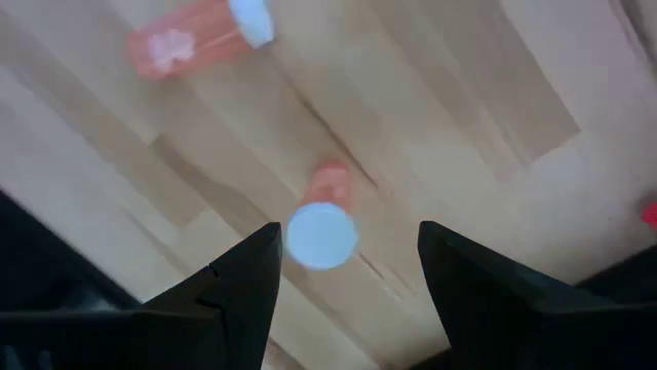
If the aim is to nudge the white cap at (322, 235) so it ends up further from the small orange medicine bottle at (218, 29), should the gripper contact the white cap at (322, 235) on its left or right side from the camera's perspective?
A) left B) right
A)
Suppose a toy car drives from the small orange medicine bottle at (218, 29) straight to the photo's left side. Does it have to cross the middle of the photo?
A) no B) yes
A)
